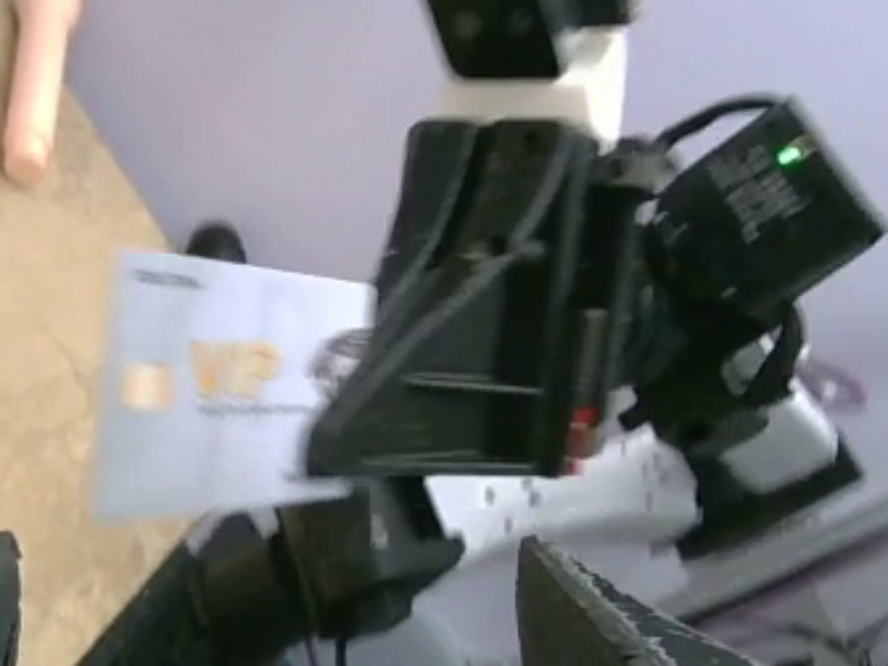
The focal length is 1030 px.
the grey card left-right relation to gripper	left
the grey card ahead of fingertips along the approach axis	7.0 cm
